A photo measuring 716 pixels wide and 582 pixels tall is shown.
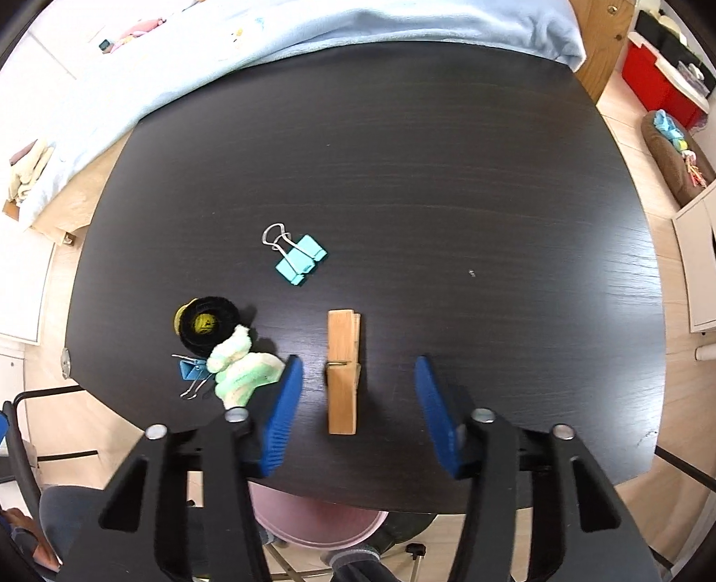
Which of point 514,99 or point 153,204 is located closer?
point 514,99

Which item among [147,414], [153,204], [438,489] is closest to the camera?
[438,489]

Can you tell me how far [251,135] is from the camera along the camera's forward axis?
19.8 centimetres

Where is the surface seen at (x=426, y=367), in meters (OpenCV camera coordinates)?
(0.027, 0.030, 0.106)

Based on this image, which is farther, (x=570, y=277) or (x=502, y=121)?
(x=502, y=121)

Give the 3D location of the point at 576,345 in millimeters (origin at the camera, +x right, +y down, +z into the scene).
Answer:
(119, 29, 118)

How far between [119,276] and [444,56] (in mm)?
369

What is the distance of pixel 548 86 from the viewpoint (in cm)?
16.2

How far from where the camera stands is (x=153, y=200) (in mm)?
207

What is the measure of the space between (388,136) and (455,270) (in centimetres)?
10.3

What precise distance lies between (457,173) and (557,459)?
0.16 meters

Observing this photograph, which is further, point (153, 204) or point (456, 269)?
point (153, 204)

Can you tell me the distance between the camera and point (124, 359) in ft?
0.56

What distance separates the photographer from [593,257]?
12.6cm

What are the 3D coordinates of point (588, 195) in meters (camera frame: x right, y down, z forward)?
(0.155, -0.064, 0.135)

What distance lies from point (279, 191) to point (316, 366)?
0.12 metres

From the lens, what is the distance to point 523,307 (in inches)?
5.09

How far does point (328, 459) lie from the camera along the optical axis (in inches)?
5.06

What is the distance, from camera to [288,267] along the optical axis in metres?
0.15

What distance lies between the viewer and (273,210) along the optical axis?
0.563 ft

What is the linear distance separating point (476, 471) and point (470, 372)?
7.0cm

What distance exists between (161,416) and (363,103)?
0.914 feet

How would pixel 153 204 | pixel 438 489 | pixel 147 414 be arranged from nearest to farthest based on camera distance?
pixel 438 489, pixel 147 414, pixel 153 204
